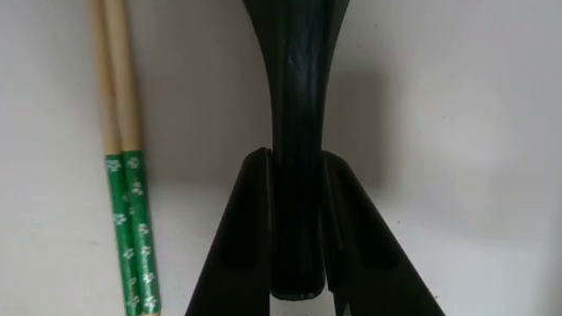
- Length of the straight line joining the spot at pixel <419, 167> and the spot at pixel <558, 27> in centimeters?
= 7.9
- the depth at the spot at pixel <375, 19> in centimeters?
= 14.7
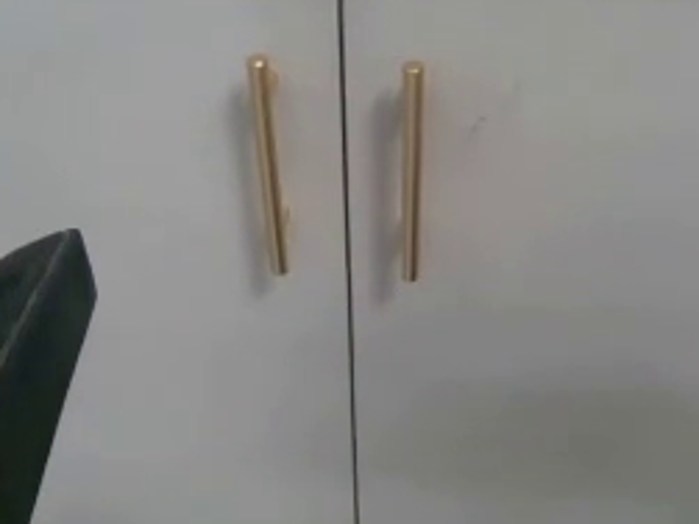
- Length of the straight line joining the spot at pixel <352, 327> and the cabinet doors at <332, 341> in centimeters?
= 2.1
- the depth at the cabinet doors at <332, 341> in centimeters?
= 63.6
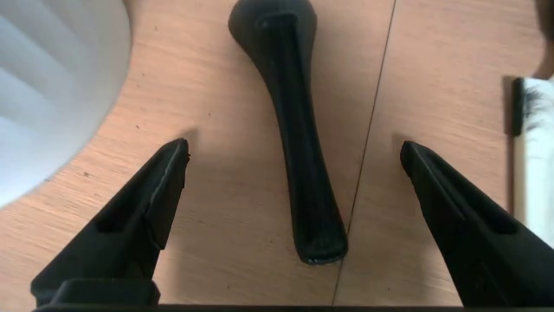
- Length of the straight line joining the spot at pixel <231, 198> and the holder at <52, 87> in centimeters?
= 9.1
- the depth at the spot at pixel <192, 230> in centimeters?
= 14.4
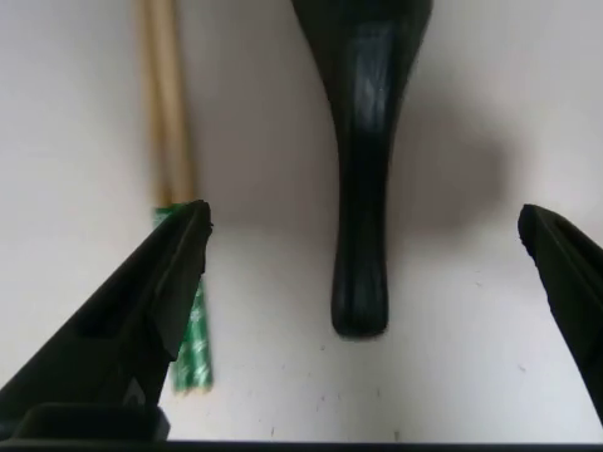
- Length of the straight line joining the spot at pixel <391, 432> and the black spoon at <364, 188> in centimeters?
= 10.9
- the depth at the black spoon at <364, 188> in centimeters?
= 14.0
